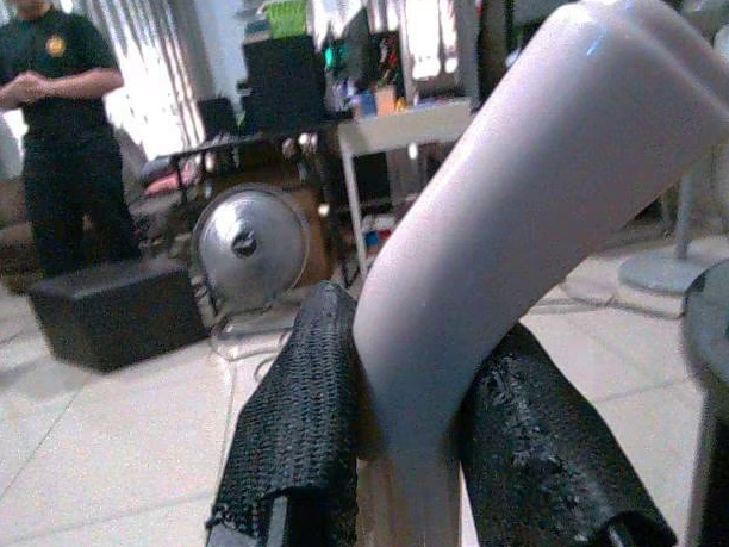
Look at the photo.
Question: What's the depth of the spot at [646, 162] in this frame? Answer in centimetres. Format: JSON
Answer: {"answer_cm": 6.4}

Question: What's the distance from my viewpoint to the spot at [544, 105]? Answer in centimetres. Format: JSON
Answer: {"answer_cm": 6.3}

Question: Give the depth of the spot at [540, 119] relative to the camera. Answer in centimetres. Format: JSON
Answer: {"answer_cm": 6.3}

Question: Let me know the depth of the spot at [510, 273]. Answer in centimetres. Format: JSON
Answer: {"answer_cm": 6.7}

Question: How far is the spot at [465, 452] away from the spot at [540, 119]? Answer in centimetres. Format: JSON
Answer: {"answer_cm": 4.9}

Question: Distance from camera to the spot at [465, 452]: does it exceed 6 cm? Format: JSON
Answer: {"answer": true}

